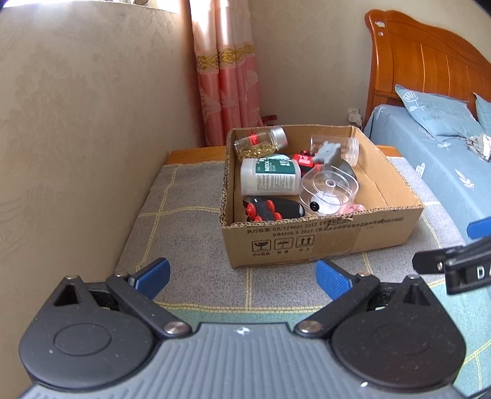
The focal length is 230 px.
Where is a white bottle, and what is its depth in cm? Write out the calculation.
Position in the image: (263, 176)
Edge pixels: (240, 176), (300, 176)
Size in pixels = 300 - 240 = 60 px
True size ≈ 8.3 cm
Distance = focal length · true size / size in pixels = 230 · 8.3 / 60 = 31.8 cm
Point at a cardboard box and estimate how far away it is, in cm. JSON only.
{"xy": [387, 222], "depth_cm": 23.1}
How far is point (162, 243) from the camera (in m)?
0.31
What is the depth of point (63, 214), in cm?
19.2
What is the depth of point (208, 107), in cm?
69.6
